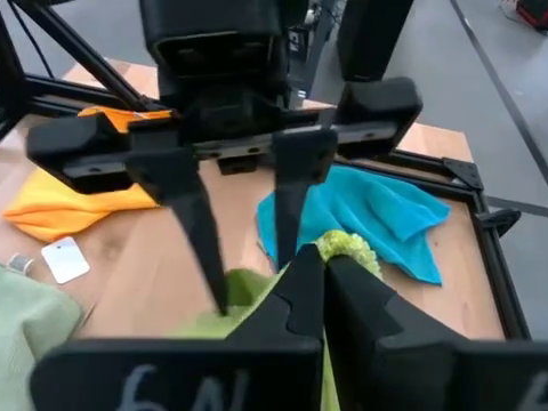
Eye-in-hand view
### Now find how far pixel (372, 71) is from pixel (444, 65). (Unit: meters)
About 0.834m

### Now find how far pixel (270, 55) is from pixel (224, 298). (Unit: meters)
About 0.104m

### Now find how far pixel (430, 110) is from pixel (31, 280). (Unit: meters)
About 2.459m

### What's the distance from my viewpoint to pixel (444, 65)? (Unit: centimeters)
About 281.5cm

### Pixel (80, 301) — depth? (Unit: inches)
About 15.8in

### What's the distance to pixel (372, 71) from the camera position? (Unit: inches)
About 93.3in

